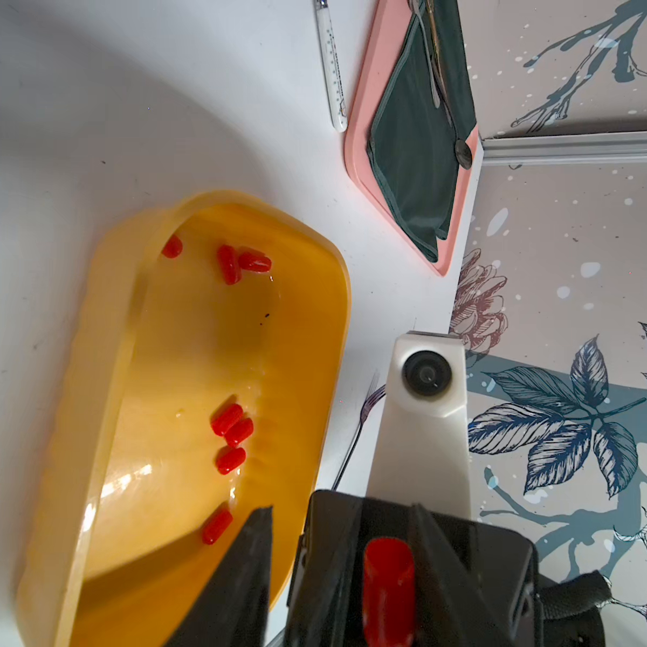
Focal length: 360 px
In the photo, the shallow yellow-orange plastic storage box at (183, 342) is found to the left of the gripper.
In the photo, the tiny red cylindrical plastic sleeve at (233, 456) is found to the left of the gripper.
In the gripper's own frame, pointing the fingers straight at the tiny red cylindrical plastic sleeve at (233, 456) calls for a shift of 8.0 centimetres to the left and 12.2 centimetres down.
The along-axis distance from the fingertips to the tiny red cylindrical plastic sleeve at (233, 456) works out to 13.6 centimetres.
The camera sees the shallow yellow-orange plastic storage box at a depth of 22.6 centimetres.
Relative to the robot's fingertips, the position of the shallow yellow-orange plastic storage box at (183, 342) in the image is higher.
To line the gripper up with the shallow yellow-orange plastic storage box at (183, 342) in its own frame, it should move 9.8 centimetres to the left and 2.7 centimetres down.
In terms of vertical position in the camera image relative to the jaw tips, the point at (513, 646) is further down.
